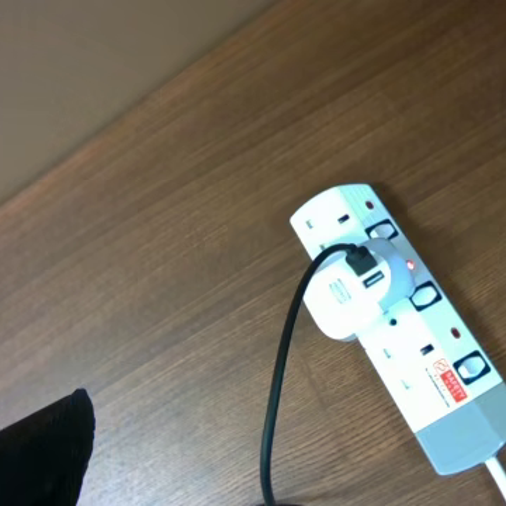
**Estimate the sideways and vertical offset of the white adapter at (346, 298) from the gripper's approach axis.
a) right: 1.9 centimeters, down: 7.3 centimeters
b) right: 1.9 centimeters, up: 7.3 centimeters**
a) right: 1.9 centimeters, down: 7.3 centimeters

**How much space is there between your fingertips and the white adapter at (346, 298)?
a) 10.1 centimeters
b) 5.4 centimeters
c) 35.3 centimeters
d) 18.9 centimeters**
d) 18.9 centimeters

